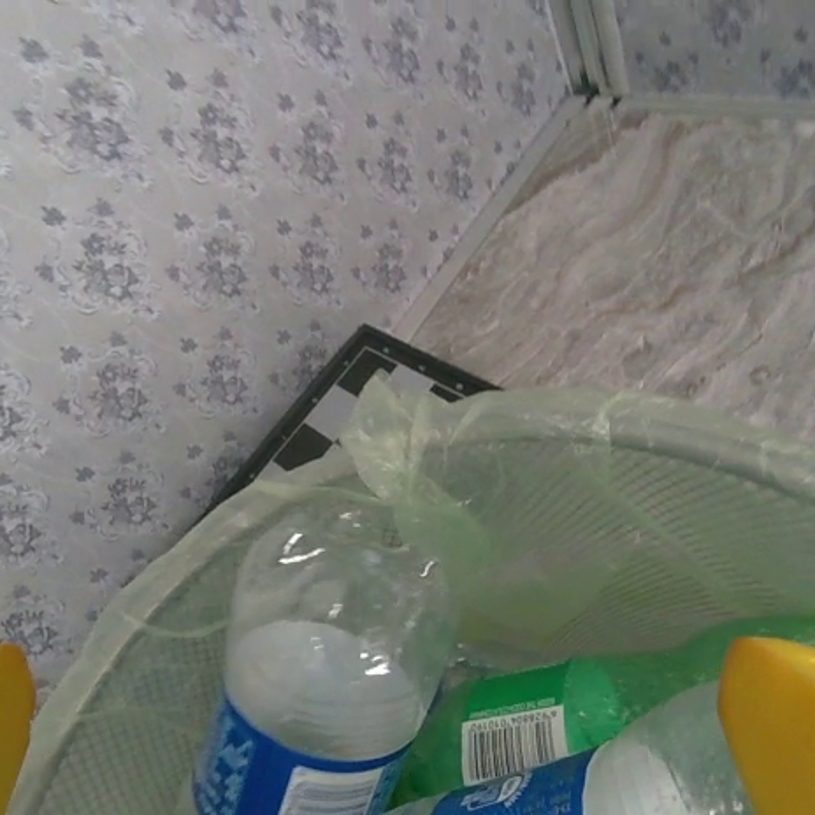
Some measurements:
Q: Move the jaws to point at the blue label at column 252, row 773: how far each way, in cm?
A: 3.1 cm left, 8.8 cm down
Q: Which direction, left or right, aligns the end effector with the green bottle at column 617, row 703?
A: right
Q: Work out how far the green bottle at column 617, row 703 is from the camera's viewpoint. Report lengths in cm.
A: approx. 17.6 cm
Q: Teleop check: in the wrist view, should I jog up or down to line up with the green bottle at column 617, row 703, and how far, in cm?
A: 6.9 cm down
